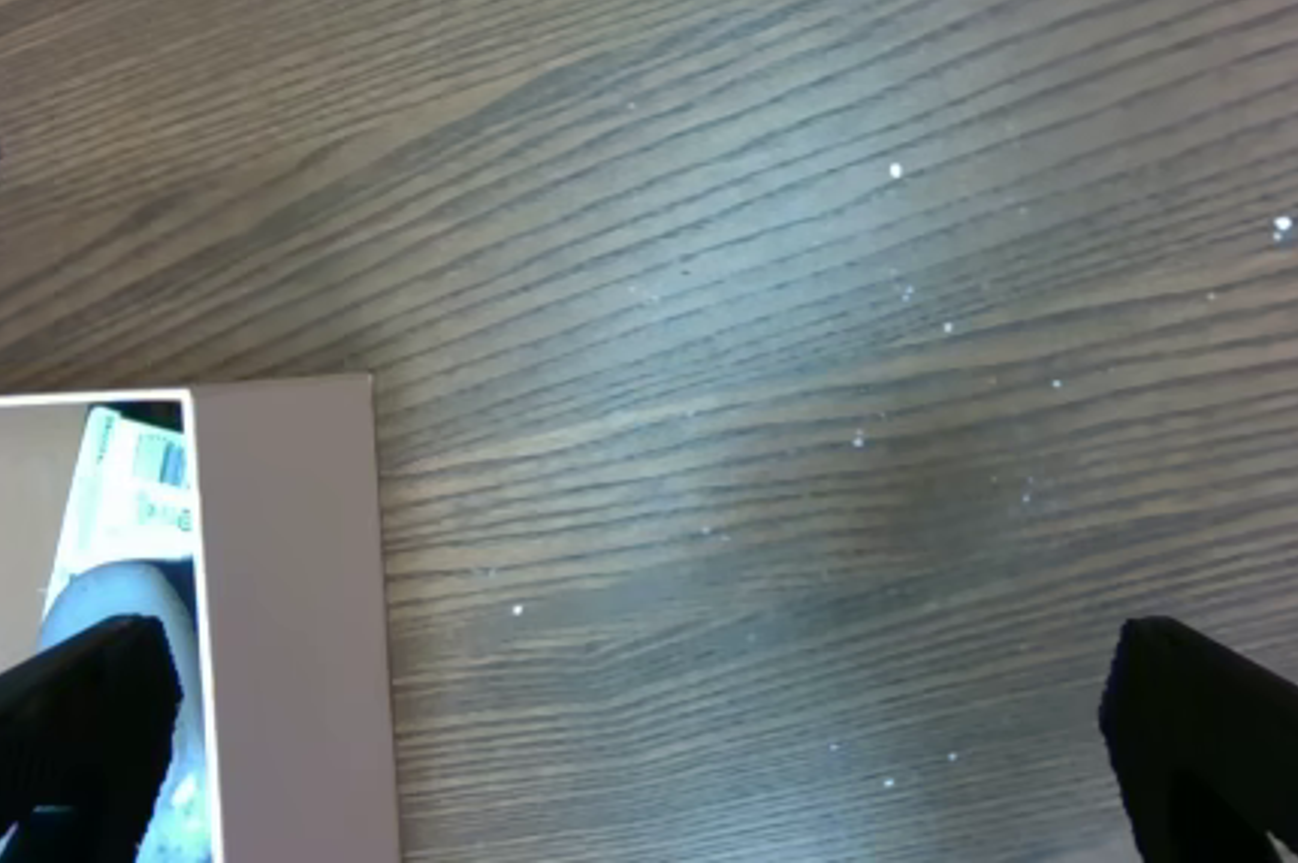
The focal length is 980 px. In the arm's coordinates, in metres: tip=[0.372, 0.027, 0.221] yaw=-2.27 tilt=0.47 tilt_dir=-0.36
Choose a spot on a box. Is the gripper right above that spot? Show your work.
Box: pixel (285, 592)
Going straight down, the gripper lands at: (744, 435)
Offset right in the picture ≈ -0.129 m
Offset up in the picture ≈ -0.043 m
Picture right, in the arm's axes = (cos(yaw), sin(yaw)) = (cos(-2.27), sin(-2.27)) = (-0.644, -0.765)
Picture up, in the arm's axes = (-sin(yaw), cos(yaw)) = (0.765, -0.644)
Move = offset right * picture right + offset up * picture up = -0.129 * (-0.644, -0.765) + (-0.043) * (0.765, -0.644) = (0.050, 0.126) m
Goal = tip + move = (0.372, 0.027) + (0.050, 0.126) = (0.422, 0.153) m
Distance to move = sqrt(0.050^2 + 0.126^2) = 0.136 m
Lined up (within 0.02 m)? 0.136 >= 0.02, so no
